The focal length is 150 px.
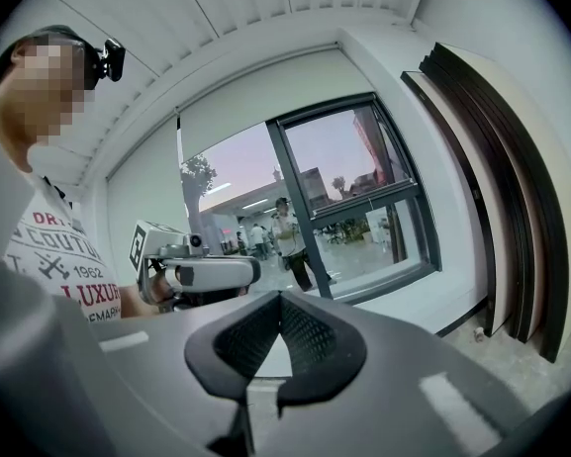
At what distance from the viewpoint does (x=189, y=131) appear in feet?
3.41

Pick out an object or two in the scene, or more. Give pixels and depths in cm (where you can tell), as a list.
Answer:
- pale blind (257, 99): 93.5 cm
- window (357, 198)

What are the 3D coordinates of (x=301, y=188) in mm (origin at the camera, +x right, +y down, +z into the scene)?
(107, -269, 979)

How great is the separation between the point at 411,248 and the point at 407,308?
2.016ft

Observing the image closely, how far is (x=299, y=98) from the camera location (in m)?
0.89

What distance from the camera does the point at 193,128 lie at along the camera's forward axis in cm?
103.2

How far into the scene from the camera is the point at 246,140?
1.02 meters

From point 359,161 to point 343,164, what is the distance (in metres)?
0.12

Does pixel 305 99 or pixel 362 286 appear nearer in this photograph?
pixel 305 99

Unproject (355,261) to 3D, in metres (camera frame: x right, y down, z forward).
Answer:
(0.575, 0.276, 1.157)

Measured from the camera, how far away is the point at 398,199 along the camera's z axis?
0.89 metres

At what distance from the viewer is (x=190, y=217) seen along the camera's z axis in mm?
1088

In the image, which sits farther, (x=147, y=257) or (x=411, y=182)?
(x=411, y=182)

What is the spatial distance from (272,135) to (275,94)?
0.37 metres

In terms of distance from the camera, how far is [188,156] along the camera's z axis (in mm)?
1045

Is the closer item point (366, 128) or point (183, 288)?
point (183, 288)

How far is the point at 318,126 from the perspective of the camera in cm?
100.2

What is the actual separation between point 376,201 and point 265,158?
832 mm
